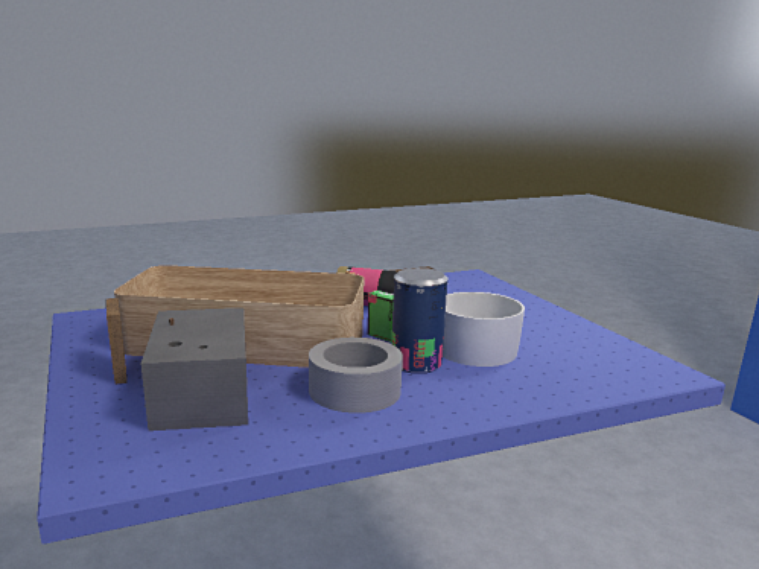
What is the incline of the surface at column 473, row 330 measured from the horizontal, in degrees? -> About 89 degrees
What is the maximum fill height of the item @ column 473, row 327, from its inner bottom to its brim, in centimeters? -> About 5.8 cm
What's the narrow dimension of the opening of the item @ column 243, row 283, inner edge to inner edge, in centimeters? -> About 14.6 cm
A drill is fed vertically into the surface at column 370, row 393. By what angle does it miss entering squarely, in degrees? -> About 90 degrees
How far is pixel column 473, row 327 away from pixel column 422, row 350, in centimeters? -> About 7.6 cm
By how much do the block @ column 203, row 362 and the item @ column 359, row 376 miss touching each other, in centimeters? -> About 7.3 cm
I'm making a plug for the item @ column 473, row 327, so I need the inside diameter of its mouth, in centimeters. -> About 10.9 cm
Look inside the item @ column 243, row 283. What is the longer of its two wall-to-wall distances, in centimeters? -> About 31.9 cm
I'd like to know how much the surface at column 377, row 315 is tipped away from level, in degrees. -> About 90 degrees
